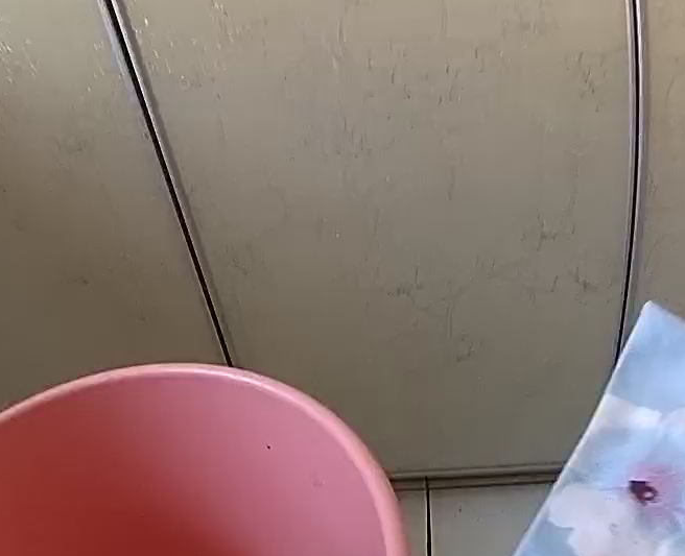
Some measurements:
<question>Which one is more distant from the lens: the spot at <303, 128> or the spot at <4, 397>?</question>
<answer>The spot at <4, 397></answer>
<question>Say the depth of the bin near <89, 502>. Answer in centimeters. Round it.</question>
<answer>27 centimeters</answer>
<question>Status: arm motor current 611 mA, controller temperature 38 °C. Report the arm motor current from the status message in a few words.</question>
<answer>611 mA</answer>
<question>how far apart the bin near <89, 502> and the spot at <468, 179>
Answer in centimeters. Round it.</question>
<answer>39 centimeters</answer>
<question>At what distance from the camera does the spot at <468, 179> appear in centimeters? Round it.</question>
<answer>53 centimeters</answer>
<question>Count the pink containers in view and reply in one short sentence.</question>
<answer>There is one pink container.</answer>
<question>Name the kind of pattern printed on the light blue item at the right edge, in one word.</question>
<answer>Floral</answer>
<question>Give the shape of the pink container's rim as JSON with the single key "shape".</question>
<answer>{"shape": "round"}</answer>
